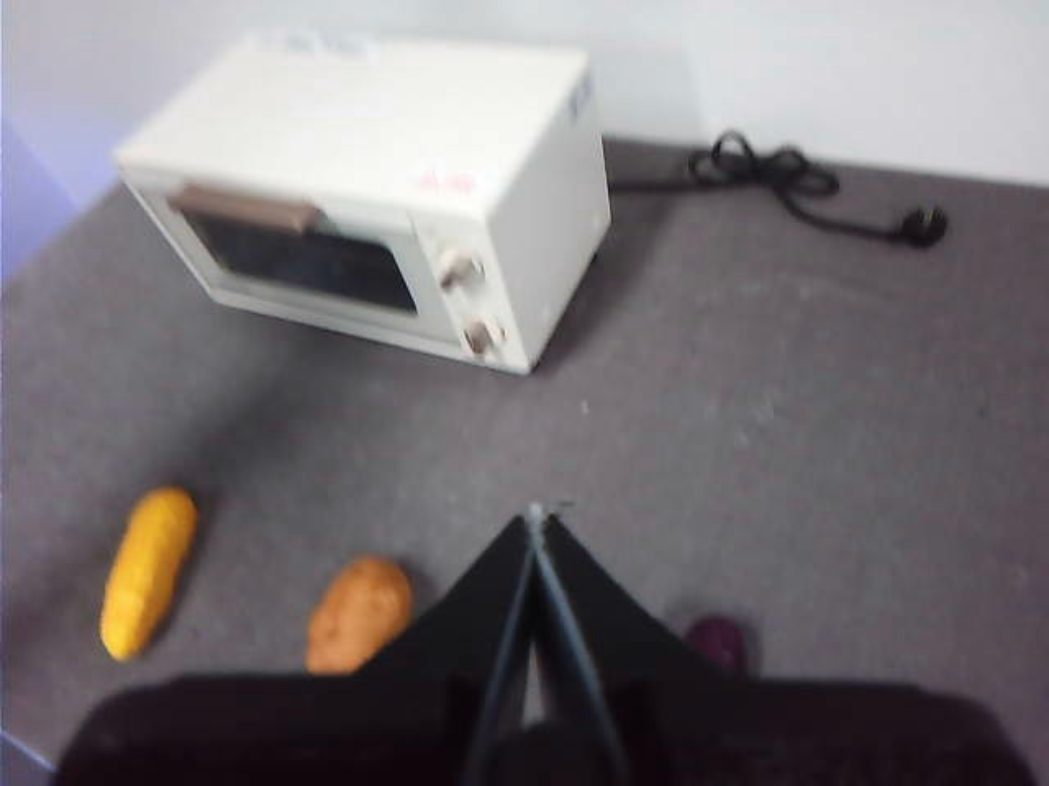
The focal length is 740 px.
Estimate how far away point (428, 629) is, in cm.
8.9
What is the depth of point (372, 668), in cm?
8.0
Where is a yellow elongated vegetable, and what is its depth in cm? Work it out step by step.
Position in the image: (161, 523)
Opposite edges: (116, 659), (173, 488)
Size in pixels = sqrt((173 - 116)^2 + (659 - 488)^2) = 180 px
Physical size ≈ 13.2 cm
Distance from the camera = focal length * physical size / size in pixels = 740 * 13.2 / 180 = 54.3 cm
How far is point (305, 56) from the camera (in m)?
0.66
